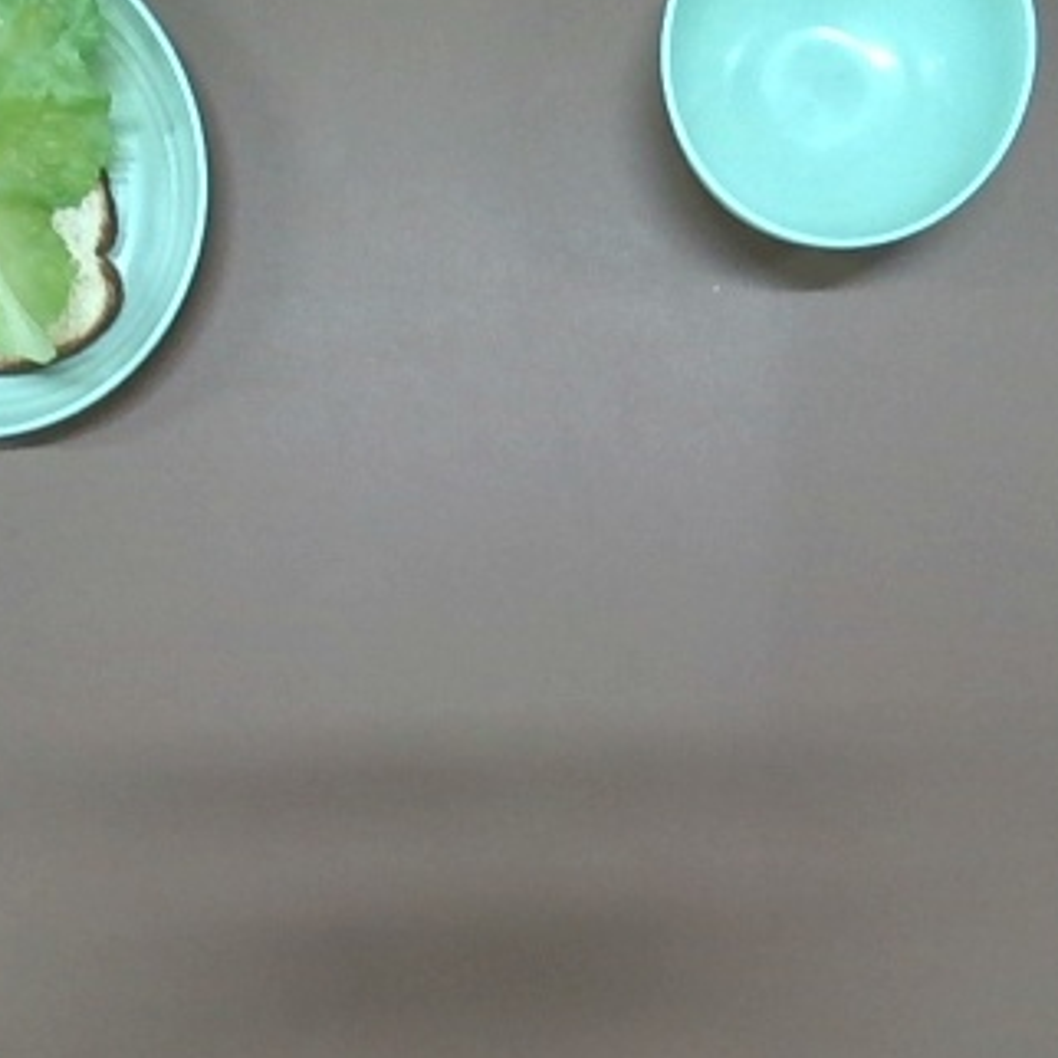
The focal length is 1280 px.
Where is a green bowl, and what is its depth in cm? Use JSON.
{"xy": [846, 54], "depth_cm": 49.2}
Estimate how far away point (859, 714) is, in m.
0.544
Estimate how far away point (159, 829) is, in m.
0.558
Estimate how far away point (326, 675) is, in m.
0.545
